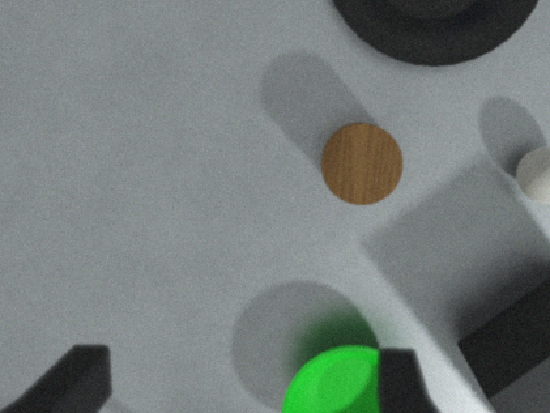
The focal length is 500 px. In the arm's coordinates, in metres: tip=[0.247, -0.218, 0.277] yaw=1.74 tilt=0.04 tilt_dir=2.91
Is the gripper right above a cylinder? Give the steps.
Cylinder: at (361, 164)
Spot straight below the gripper: (309, 176)
Gap right in the image ≈ 0.036 m
Gap up in the image ≈ 0.014 m
Image right, in the arm's axes = (cos(yaw), sin(yaw)) = (cos(1.74), sin(1.74)) = (-0.168, 0.986)
Image up, in the arm's axes = (-sin(yaw), cos(yaw)) = (-0.986, -0.168)
Move = gap right × image right + gap up × image up = 0.036 × (-0.168, 0.986) + 0.014 × (-0.986, -0.168) = (-0.020, 0.033) m
New position = tip + move = (0.247, -0.218) + (-0.020, 0.033) = (0.227, -0.185) m
Distance to move = √((-0.020)² + 0.033²) = 0.039 m
Lined up (within 0.02 m)? 0.039 ≥ 0.02, so no
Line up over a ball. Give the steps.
Ball: at (546, 175)
Spot straight below the gripper: (309, 176)
Gap right in the image ≈ 0.161 m
Gap up in the image ≈ 0.007 m
Image right, in the arm's axes = (cos(yaw), sin(yaw)) = (cos(1.74), sin(1.74)) = (-0.168, 0.986)
Image up, in the arm's axes = (-sin(yaw), cos(yaw)) = (-0.986, -0.168)
Move = gap right × image right + gap up × image up = 0.161 × (-0.168, 0.986) + 0.007 × (-0.986, -0.168) = (-0.034, 0.158) m
New position = tip + move = (0.247, -0.218) + (-0.034, 0.158) = (0.213, -0.060) m
Distance to move = √((-0.034)² + 0.158²) = 0.162 m
Lined up before moving (within 0.02 m)? 0.162 ≥ 0.02, so no
